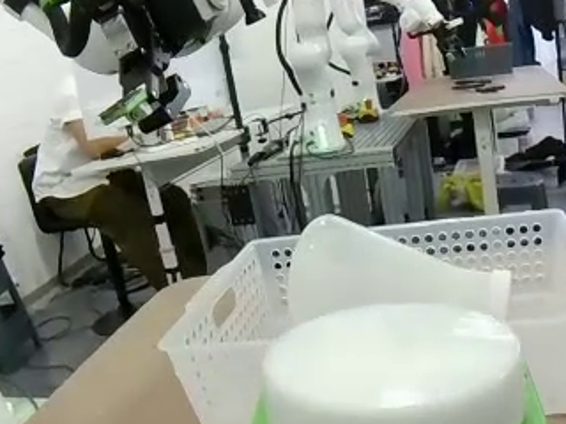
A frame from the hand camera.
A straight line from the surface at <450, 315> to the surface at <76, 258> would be 4.08 m long.
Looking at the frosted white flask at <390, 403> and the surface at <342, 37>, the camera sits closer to the frosted white flask at <390, 403>.
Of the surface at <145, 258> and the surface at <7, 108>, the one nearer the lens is the surface at <145, 258>.
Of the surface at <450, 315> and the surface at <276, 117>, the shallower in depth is the surface at <450, 315>.
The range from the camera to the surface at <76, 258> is 3.97 m.
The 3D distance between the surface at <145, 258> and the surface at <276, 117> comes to 0.84 m.
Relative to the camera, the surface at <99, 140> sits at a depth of 2.58 m.
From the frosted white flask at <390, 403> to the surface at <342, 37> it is 2.43 m.
